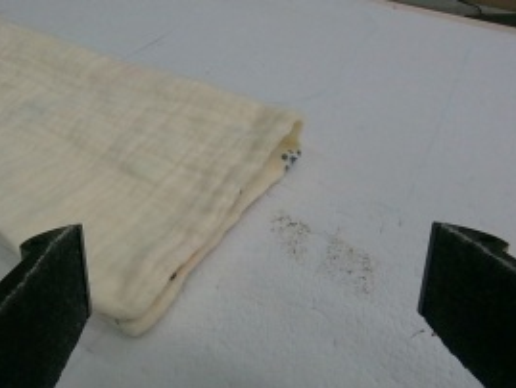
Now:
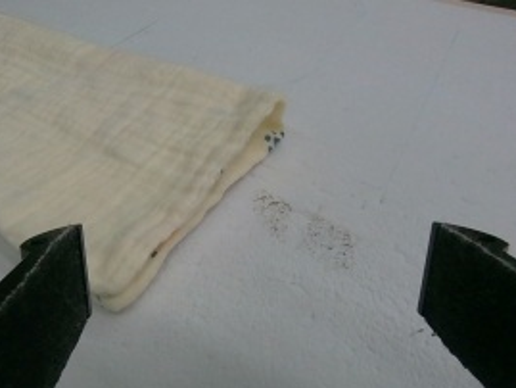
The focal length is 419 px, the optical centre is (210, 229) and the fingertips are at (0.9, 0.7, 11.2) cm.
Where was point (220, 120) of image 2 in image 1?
[237, 138]
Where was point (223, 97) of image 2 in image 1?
[240, 114]
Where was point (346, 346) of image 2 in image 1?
[369, 375]
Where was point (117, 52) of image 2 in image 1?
[132, 66]
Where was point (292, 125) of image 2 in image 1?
[308, 144]
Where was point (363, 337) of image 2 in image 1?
[386, 365]
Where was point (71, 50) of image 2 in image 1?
[85, 63]
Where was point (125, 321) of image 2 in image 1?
[144, 346]
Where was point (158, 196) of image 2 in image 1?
[176, 216]
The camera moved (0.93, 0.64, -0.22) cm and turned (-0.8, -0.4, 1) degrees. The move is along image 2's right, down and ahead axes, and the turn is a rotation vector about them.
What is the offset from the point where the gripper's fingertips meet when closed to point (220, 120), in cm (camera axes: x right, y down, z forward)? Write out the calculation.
Match in image 1: (237, 138)
Lens distortion: small
Without the rotation = (237, 138) rotated by (0.8, 0.4, -1) degrees = (238, 131)
Disparity in x = 238 - 220 = 18 px
Pixels from centre = 238 - 210 = 28 px
Depth = (focal length · move right - pixels from centre · move ahead) / disparity = (419 · 0.93 - 28 · (-0.22)) / 18 = (389.67 - (-6.16)) / 18 = 395.83 / 18 = 22.0 cm
Right of the camera = (x - centre x) · depth / focal length = (220 - 210) · 22.0 / 419 = 0.5 cm
Down from the camera = (y - centre y) · depth / focal length = (120 - 229) · 22.0 / 419 = -5.7 cm
Offset = (right, down, depth) - fingertips = (0.5, -5.7, 22.0) - (0.9, 0.7, 11.2) = (-0.4, -6.4, 10.8) cm
Between the fingers? no
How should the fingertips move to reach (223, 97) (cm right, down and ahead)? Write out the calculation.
Match in image 1: (240, 114)
Lens distortion: small
Without the rotation = (240, 114) rotated by (0.8, 0.4, -1) degrees = (241, 107)
Disparity in x = 241 - 223 = 18 px
Pixels from centre = 241 - 210 = 31 px
Depth = (focal length · move right - pixels from centre · move ahead) / disparity = (419 · 0.93 - 31 · (-0.22)) / 18 = (389.67 - (-6.82)) / 18 = 396.49 / 18 = 22.0 cm
Right of the camera = (x - centre x) · depth / focal length = (223 - 210) · 22.0 / 419 = 0.7 cm
Down from the camera = (y - centre y) · depth / focal length = (97 - 229) · 22.0 / 419 = -6.9 cm
Offset = (right, down, depth) - fingertips = (0.7, -6.9, 22.0) - (0.9, 0.7, 11.2) = (-0.2, -7.6, 10.8) cm
Between the fingers? no
